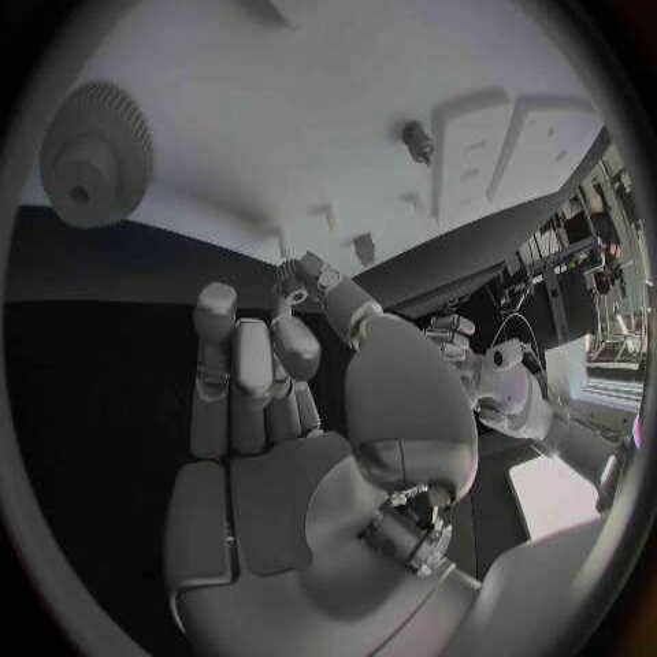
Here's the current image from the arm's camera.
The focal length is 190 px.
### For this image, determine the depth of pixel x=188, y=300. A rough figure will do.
19cm

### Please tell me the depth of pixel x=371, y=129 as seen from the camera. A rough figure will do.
7cm

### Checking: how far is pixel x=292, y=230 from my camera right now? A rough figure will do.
14cm

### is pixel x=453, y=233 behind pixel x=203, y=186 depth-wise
yes

